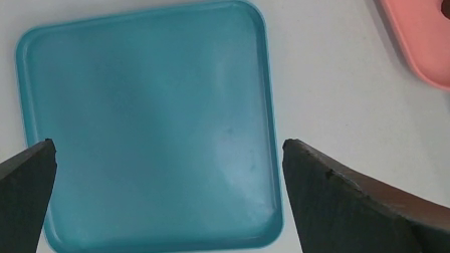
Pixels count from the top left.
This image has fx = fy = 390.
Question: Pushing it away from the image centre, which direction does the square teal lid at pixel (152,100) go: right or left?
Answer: Left

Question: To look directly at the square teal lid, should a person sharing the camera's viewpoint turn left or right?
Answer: Left

